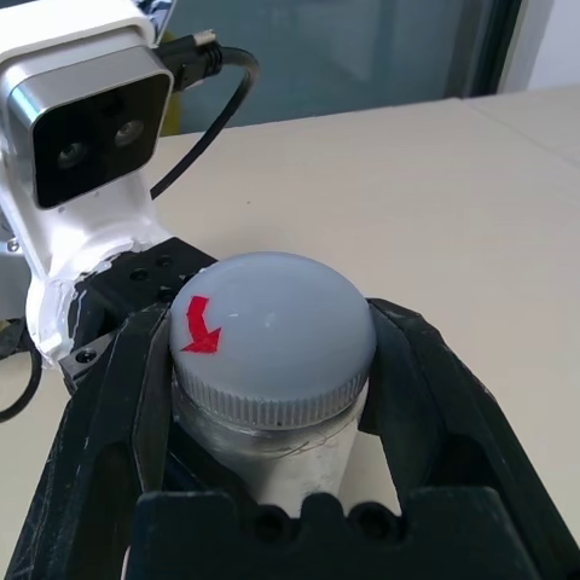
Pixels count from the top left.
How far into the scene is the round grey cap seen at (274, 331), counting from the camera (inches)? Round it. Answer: approx. 5 in
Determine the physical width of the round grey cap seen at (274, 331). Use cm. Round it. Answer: approx. 5 cm
